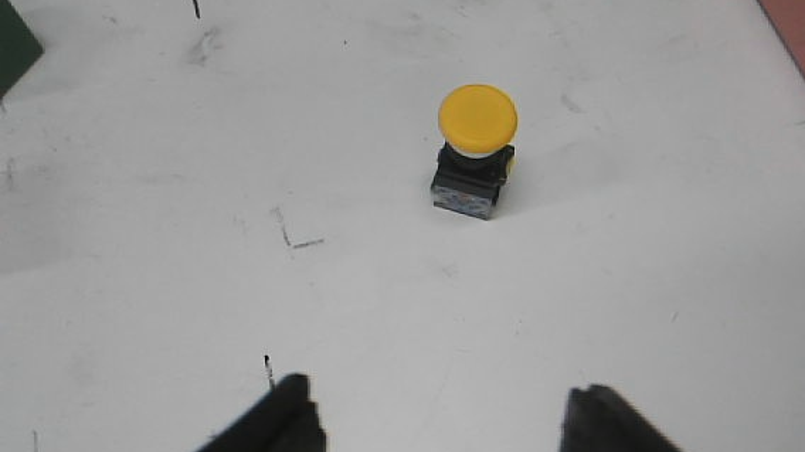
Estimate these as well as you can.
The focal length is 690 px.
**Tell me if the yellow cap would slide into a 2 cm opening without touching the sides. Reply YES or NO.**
NO

